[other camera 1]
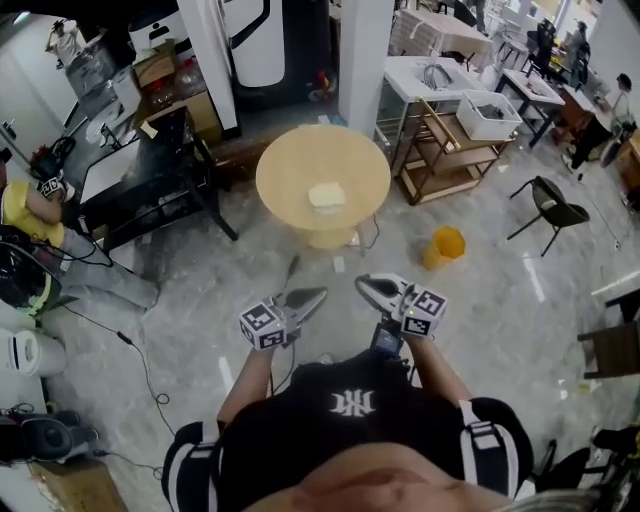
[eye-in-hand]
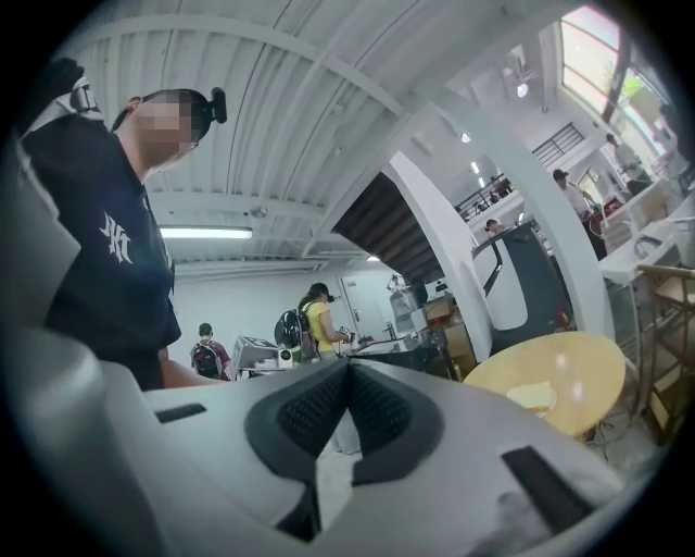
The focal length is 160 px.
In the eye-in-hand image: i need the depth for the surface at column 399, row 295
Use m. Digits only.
2.63
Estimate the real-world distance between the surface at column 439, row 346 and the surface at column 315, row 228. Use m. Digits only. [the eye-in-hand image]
2.30
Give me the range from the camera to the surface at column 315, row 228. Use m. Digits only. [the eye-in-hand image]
2.55
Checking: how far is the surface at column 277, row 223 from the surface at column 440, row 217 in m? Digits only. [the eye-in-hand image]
2.21
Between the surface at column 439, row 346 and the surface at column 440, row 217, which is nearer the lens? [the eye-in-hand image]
surface at column 439, row 346
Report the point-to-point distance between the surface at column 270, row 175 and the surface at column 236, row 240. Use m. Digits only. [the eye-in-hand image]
1.25
